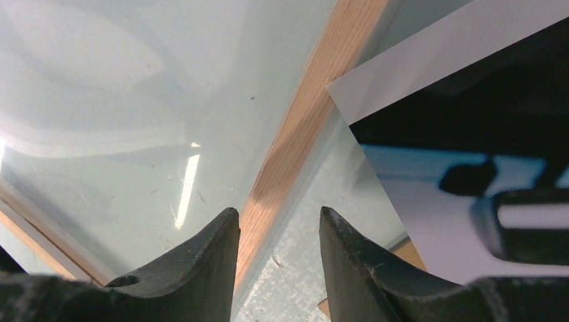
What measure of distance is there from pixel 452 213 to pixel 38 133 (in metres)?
0.270

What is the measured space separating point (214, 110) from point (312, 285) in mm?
103

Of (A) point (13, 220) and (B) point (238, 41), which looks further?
(A) point (13, 220)

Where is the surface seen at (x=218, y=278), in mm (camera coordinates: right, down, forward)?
(-18, 33, 97)

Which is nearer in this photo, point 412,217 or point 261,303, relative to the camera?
point 412,217

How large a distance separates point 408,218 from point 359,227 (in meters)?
0.027

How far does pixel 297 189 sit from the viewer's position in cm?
16.1

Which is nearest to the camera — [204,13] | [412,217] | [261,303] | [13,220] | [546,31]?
[546,31]

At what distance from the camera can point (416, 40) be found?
111 millimetres

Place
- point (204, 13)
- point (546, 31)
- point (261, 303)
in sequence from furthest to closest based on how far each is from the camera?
point (261, 303) → point (204, 13) → point (546, 31)

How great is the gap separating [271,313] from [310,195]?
85 millimetres

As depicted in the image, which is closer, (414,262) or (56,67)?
(414,262)

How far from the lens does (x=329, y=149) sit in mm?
151

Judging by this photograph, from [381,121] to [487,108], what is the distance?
3.3 cm

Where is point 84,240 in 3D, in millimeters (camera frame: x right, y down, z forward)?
(-158, 63, 271)

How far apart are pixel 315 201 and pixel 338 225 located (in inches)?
1.84

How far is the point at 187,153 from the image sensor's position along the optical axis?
190 millimetres

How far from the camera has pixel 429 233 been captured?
13.6 centimetres

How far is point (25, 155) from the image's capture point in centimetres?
26.7

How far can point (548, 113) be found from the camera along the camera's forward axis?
0.356ft

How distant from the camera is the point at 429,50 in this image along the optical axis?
111 millimetres

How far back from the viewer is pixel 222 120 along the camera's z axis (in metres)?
0.172

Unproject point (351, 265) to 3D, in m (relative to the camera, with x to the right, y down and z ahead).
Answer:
(0.016, 0.025, 0.085)
